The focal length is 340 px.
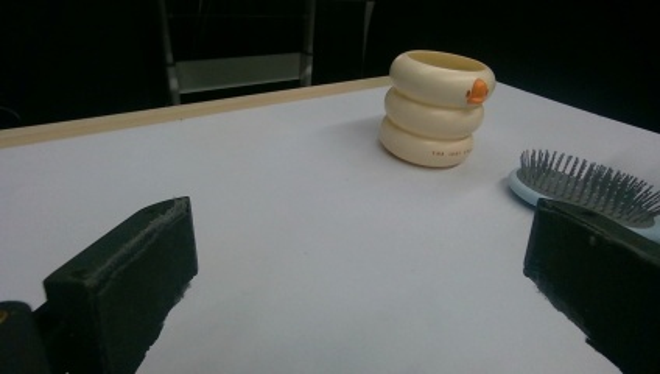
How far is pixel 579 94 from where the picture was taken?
1030 mm

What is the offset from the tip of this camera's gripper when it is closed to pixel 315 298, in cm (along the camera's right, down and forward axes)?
(-1.9, 6.0, 9.2)

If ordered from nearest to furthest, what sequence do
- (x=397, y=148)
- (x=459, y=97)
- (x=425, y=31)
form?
(x=459, y=97) → (x=397, y=148) → (x=425, y=31)

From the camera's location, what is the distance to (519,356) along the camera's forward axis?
187 mm

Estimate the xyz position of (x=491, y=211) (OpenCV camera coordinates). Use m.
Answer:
(0.144, 0.022, 0.302)

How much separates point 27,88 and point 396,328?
5.108ft

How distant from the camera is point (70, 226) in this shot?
0.23 m

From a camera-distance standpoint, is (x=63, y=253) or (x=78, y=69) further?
(x=78, y=69)

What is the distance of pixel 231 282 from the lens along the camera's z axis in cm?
20.9

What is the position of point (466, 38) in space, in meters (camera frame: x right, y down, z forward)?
(0.534, -0.585, 1.320)

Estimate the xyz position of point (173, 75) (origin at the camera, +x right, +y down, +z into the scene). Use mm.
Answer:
(-690, -491, 1480)

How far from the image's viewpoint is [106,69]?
48.01 inches

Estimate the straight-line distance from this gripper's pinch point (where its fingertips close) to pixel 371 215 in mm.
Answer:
167

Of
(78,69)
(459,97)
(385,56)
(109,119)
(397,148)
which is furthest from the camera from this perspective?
(385,56)

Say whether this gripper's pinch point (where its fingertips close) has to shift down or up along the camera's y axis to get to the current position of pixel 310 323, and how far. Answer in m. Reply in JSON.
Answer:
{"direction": "down", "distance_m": 0.070}

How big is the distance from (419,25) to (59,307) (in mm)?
1658

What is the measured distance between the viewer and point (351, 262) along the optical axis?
0.23 m

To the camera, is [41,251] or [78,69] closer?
[41,251]

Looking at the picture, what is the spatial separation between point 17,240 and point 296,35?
6.016 ft

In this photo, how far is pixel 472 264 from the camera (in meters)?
0.24

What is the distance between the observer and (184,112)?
449mm

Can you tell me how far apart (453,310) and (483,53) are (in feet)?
4.29

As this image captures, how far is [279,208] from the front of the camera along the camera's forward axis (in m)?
0.28

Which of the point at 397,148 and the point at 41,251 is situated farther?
the point at 397,148

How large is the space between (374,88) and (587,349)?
18.08 inches

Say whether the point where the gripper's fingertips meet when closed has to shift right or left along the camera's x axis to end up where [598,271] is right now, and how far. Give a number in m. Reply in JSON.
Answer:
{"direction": "right", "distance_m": 0.045}

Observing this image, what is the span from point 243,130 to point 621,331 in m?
0.37
